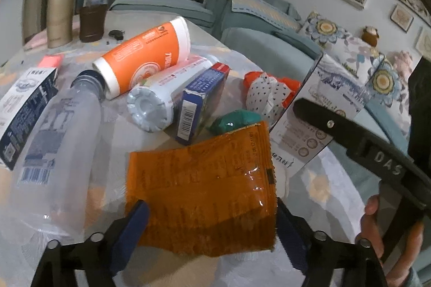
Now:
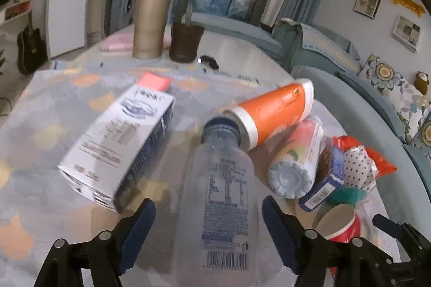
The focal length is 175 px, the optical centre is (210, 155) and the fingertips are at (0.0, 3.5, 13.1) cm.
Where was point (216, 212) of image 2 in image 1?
[39, 137]
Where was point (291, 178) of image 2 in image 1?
[147, 107]
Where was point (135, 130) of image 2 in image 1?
[19, 100]
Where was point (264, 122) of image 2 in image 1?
[120, 63]
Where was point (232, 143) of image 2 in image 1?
[82, 87]
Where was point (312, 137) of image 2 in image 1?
[183, 67]
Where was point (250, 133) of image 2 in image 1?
[107, 77]
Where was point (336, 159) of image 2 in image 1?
[202, 78]
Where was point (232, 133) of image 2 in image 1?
[88, 80]
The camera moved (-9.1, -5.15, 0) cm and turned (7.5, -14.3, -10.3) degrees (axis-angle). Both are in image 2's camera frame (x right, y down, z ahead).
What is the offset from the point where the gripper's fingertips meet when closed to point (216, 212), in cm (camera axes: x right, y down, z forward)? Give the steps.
Same point in image 1: (39, 137)
Lens distortion: too large to triangulate
Depth by eye ≈ 9.8 cm
Right of the camera = (x − centre x) × depth ÷ focal length = (216 − 210) × 9.8 ÷ 175 = 0.3 cm
Down from the camera = (y − centre y) × depth ÷ focal length = (212 − 155) × 9.8 ÷ 175 = 3.2 cm
From the fingertips = (right, down, depth) − fingertips = (0.3, 3.2, 9.8) − (0.0, 3.5, 13.1) = (0.3, -0.3, -3.3) cm
Between the fingers? maybe
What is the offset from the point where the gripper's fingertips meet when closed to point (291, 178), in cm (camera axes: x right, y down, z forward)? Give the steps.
Same point in image 1: (147, 107)
Lens distortion: too large to triangulate
Depth by eye ≈ 15.6 cm
Right of the camera ≈ 7.9 cm
Down from the camera ≈ 2.2 cm
From the fingertips = (right, down, depth) − fingertips = (7.9, 2.2, 15.6) − (0.0, 3.5, 13.1) = (7.9, -1.3, 2.5) cm
Between the fingers? no
